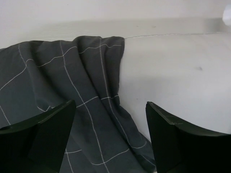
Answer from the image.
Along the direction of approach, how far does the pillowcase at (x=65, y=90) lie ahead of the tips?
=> 5.8 cm
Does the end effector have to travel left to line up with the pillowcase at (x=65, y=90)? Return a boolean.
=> true
